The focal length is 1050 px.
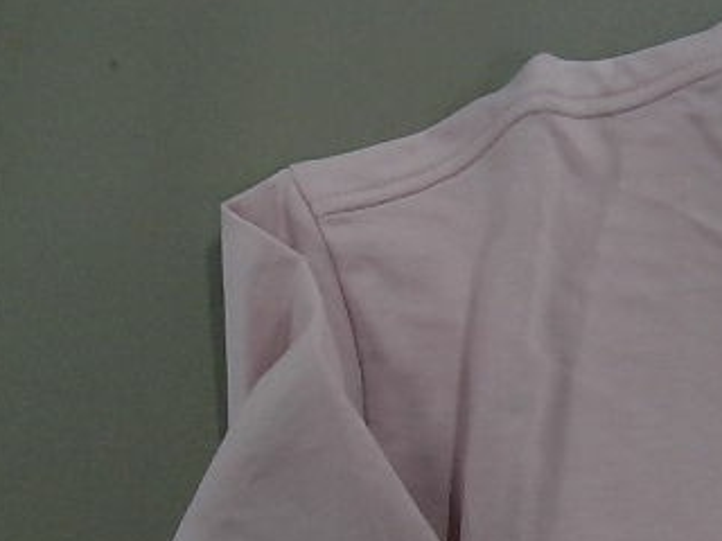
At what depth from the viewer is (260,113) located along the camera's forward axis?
0.915ft

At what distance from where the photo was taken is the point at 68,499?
9.66 inches

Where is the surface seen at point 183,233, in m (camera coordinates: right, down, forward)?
(-0.044, -0.009, 0.268)

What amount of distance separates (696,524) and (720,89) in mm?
110

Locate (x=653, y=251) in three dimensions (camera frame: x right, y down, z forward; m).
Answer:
(0.071, -0.005, 0.250)

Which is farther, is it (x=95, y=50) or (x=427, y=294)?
(x=95, y=50)

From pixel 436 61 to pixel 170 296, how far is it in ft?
0.301

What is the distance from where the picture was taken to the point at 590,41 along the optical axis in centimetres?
27.6

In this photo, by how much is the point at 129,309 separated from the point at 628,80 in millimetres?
137

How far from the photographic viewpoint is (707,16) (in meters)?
0.275

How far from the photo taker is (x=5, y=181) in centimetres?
27.9

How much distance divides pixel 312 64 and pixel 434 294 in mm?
74

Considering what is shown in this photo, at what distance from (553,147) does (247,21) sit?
9.2 cm

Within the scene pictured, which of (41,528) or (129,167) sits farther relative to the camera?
(129,167)

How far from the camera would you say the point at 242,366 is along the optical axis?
0.809ft

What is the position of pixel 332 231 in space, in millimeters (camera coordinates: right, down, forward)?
(-7, -9, 258)

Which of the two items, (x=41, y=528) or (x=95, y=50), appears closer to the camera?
(x=41, y=528)

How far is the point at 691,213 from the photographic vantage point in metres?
0.253

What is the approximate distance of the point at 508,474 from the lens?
234mm

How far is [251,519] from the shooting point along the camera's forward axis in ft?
0.768

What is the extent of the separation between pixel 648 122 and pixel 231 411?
12.5 centimetres
